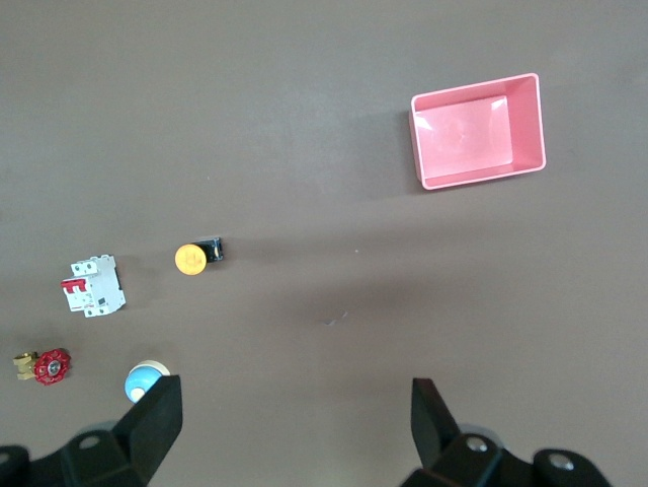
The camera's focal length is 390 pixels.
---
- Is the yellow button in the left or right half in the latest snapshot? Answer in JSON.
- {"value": "left"}
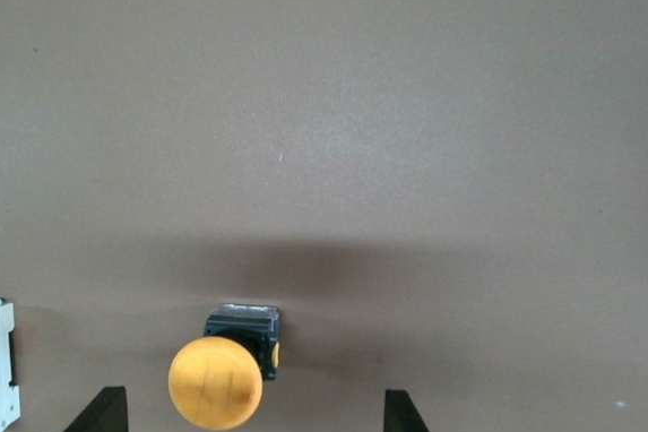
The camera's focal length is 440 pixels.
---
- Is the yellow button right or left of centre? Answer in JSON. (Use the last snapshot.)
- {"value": "left"}
